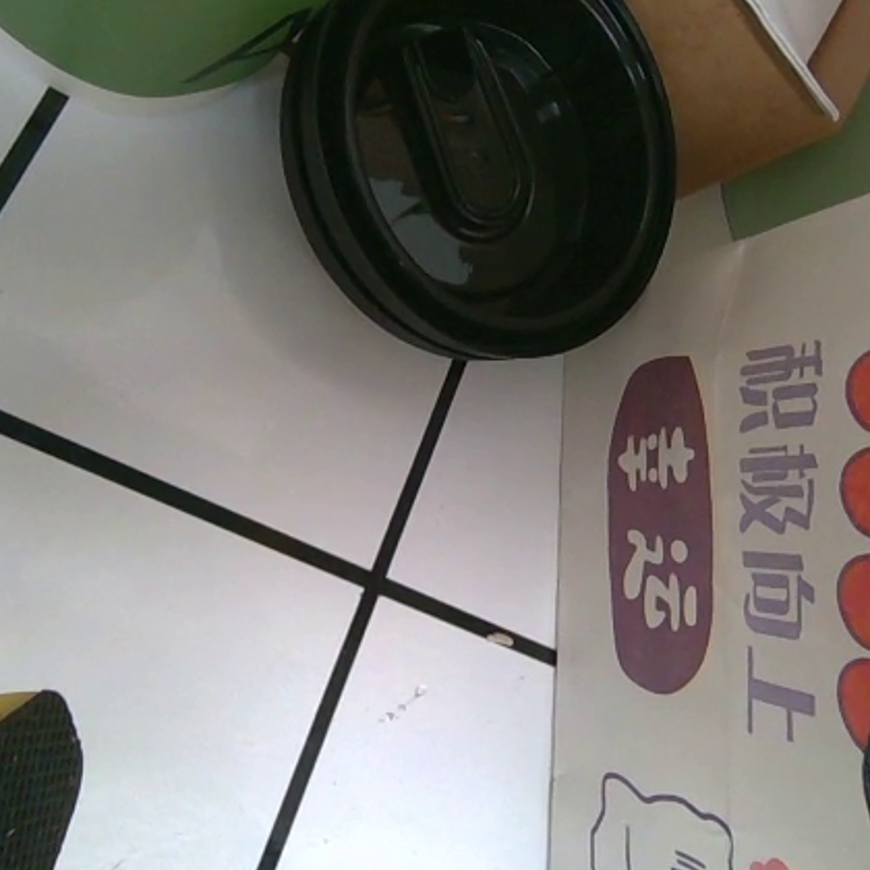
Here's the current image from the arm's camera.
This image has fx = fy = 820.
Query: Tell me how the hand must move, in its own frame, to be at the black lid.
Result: right by 0.002 metres, up by 0.048 metres, forward by 0.122 metres
